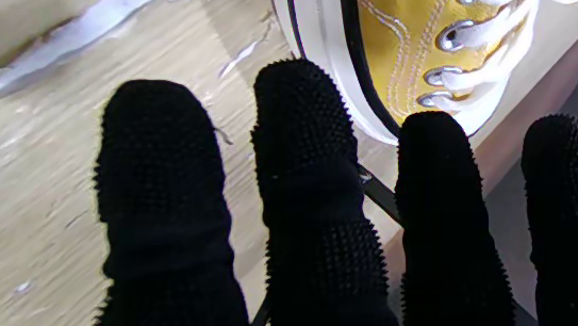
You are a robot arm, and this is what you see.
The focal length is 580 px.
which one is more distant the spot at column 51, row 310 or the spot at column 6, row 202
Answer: spot at column 51, row 310
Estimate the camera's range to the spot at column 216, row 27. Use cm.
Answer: 16.7
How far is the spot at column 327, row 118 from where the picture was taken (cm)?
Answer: 10.6
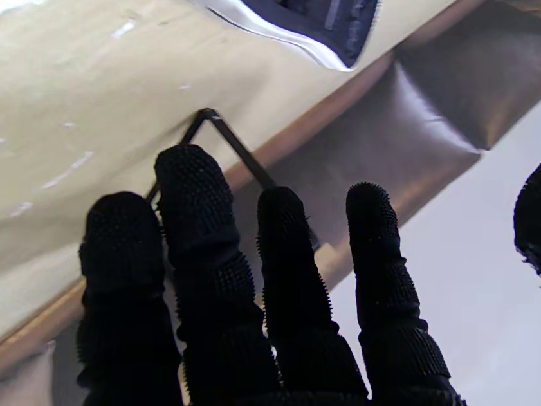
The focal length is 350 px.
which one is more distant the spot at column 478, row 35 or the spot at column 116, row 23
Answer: spot at column 478, row 35
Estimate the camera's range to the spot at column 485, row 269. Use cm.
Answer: 46.2
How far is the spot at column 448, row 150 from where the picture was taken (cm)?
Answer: 49.3
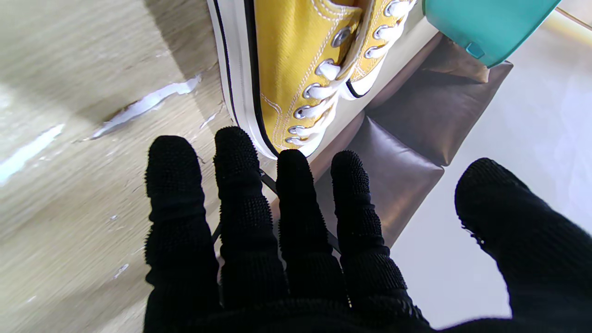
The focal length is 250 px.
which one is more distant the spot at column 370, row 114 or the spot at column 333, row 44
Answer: spot at column 370, row 114
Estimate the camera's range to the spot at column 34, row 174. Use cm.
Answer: 10.4
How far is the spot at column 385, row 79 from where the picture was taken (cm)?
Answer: 52.3
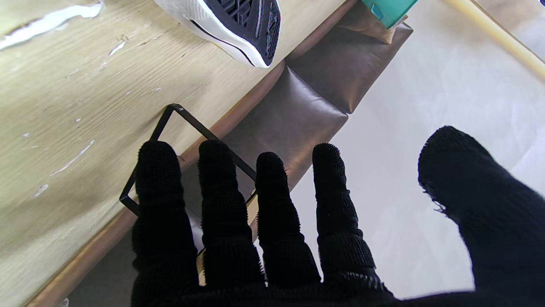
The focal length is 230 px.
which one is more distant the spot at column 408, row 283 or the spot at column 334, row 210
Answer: spot at column 408, row 283
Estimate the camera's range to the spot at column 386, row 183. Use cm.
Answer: 53.7
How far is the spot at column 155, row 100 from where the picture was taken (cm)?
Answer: 26.1
